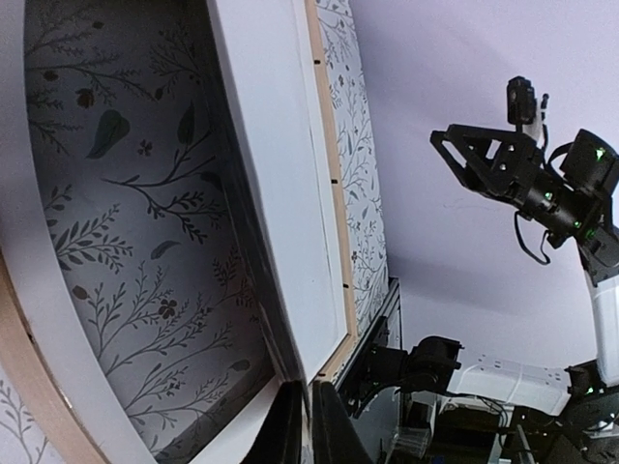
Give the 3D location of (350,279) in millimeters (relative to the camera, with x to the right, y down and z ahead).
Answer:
(52, 62, 386)

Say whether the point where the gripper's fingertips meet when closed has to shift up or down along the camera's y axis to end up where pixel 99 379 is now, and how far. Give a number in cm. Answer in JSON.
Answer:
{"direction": "down", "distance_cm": 2.6}

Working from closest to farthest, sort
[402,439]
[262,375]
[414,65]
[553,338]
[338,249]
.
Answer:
[262,375]
[338,249]
[414,65]
[553,338]
[402,439]

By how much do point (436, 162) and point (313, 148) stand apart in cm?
31.9

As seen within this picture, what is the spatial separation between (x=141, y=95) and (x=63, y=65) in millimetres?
55

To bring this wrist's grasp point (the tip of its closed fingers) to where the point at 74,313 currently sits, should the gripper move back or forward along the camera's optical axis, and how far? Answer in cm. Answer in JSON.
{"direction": "forward", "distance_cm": 3.2}

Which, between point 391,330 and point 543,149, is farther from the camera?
point 391,330

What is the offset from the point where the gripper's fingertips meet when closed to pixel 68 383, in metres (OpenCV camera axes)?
(-0.113, 0.022, 0.022)

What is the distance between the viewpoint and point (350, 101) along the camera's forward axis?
0.454 meters

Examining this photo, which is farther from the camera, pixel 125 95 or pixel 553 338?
pixel 553 338

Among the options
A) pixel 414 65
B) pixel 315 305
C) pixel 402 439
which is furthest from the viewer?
pixel 402 439

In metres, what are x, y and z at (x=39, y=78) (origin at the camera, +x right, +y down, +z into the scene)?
(-0.135, -0.075, 0.116)

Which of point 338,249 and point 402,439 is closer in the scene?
point 338,249

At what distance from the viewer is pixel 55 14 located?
11.5cm

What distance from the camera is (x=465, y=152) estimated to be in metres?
0.287

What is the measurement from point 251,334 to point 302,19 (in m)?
0.313

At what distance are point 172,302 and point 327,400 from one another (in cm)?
15.3

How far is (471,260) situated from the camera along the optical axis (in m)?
0.578

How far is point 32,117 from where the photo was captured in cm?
11.7

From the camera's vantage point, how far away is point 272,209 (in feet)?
0.847

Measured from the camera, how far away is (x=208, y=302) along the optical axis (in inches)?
8.95

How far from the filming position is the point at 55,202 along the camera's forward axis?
0.435 feet

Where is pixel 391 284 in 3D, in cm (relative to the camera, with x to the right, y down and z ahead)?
(17.1, 11.6, 64.6)

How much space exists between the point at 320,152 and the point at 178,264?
0.624 ft

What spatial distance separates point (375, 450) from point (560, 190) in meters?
0.656

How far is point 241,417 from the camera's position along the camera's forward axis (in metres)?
0.228

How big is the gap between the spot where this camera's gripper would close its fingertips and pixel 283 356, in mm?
186
